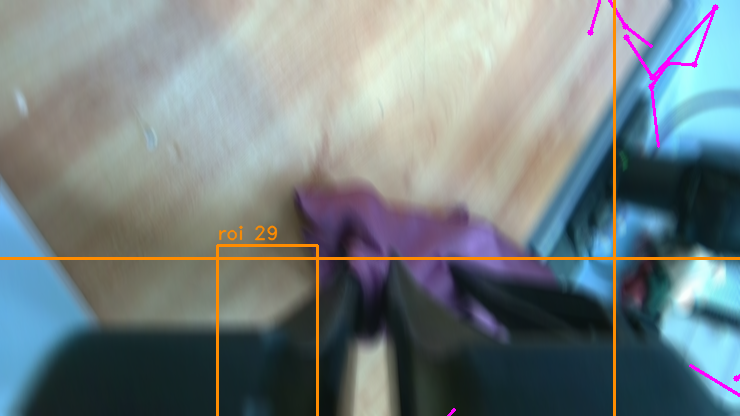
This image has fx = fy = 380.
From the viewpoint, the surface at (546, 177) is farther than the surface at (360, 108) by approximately 6 in.
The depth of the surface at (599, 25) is 12 in.
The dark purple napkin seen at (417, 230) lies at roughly 7 in from the camera.
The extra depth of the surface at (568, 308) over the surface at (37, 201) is 4 in.
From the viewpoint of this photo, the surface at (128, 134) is 4 in away.
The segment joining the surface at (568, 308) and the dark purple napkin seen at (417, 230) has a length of 3 in.
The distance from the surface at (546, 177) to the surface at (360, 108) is 8 in.
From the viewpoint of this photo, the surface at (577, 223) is 15 in away.
